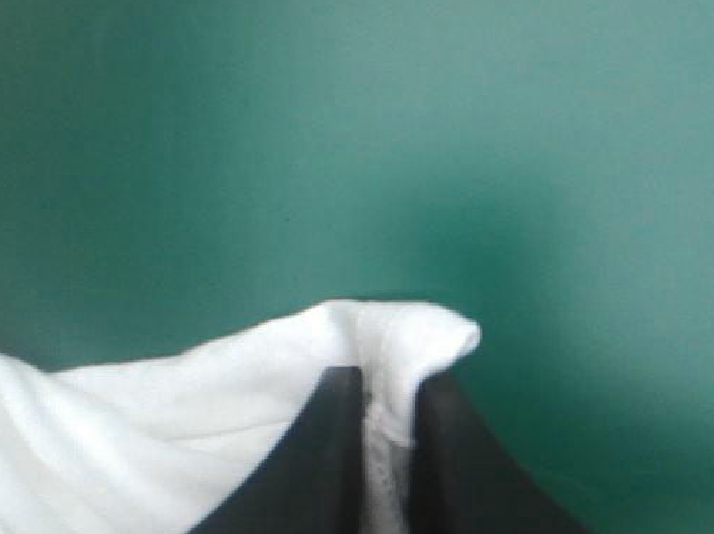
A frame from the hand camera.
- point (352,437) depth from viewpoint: 9.8 cm
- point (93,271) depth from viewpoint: 13.5 cm
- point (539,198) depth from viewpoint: 11.9 cm
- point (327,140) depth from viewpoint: 12.6 cm
